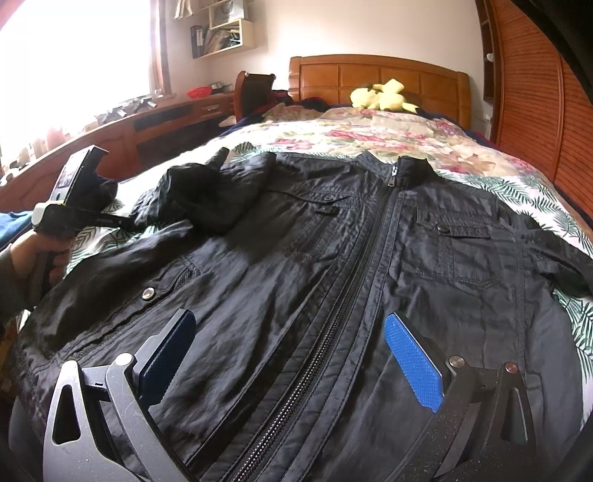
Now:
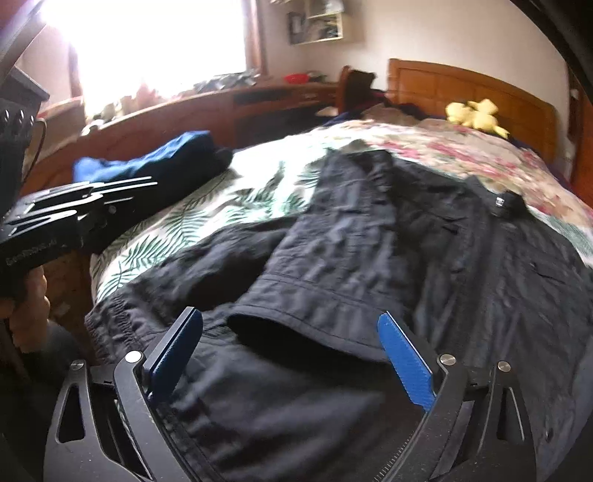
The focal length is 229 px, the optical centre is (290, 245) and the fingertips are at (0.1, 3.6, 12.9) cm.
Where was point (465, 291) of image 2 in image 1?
[335, 281]
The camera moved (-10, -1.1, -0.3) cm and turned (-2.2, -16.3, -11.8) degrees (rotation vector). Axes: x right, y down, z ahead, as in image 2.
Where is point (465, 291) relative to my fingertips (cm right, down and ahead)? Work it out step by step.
Same point in image 1: (335, 281)
Lens distortion: too large to triangulate
Estimated depth ≈ 18.8 cm
Right of the camera ≈ 18.8 cm
Down from the camera ≈ 5.0 cm
Offset = (right, down, depth) − fingertips = (18.8, 5.0, 18.8) − (0.1, 3.6, 12.9) = (18.7, 1.4, 5.9) cm
Is that point where the fingertips would close? no
